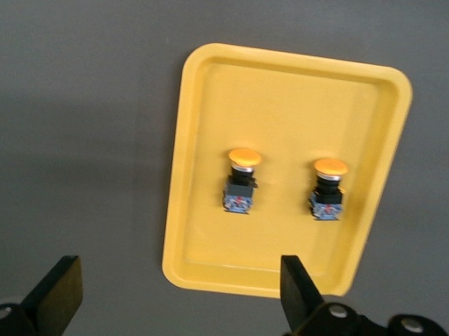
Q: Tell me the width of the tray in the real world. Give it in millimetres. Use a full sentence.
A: The tray is approximately 267 millimetres in width.
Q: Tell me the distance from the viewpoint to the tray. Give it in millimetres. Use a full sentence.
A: The tray has a depth from the camera of 426 millimetres.
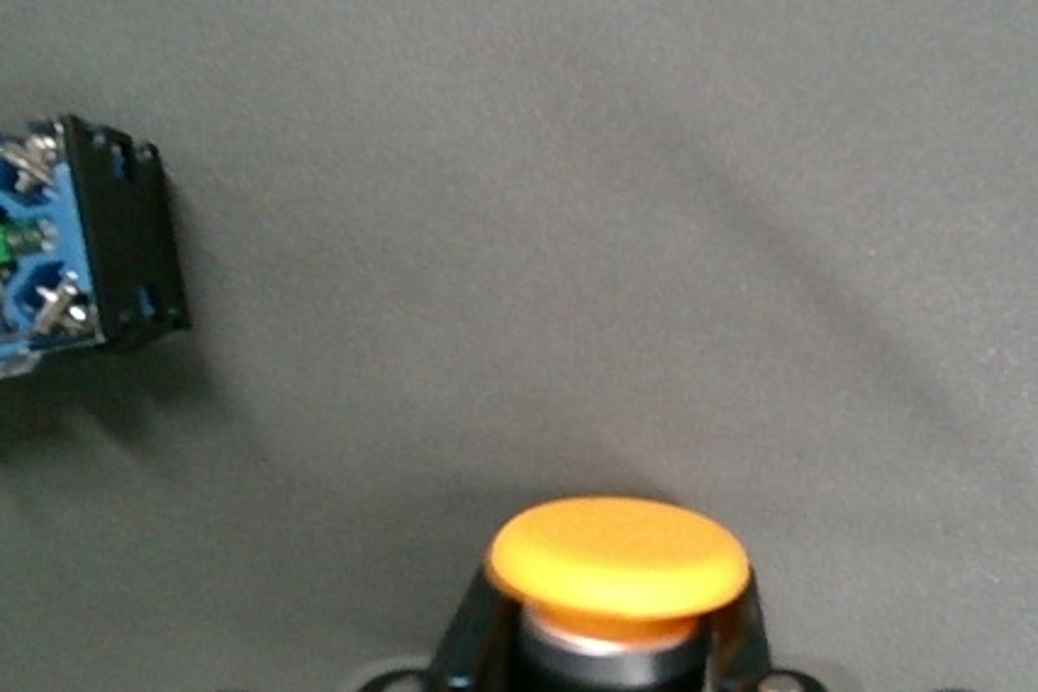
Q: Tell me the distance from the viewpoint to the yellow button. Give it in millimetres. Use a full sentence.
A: The yellow button has a depth from the camera of 136 millimetres.
